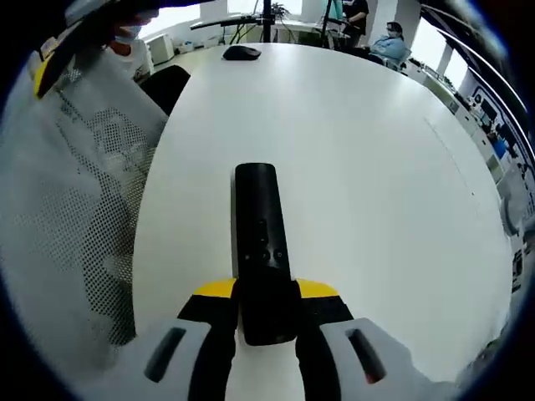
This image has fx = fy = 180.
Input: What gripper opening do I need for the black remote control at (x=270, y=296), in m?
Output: about 0.036 m
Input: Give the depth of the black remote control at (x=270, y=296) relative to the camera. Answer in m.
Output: about 0.105 m
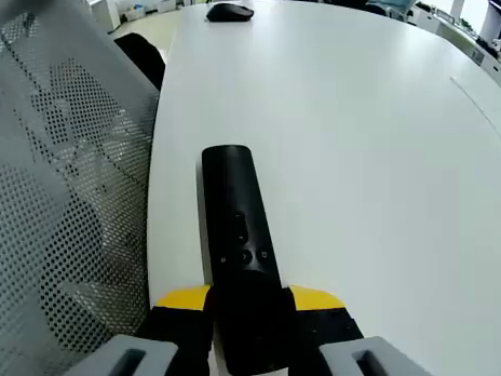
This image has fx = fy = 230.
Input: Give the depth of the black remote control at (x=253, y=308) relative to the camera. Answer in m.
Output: about 0.106 m
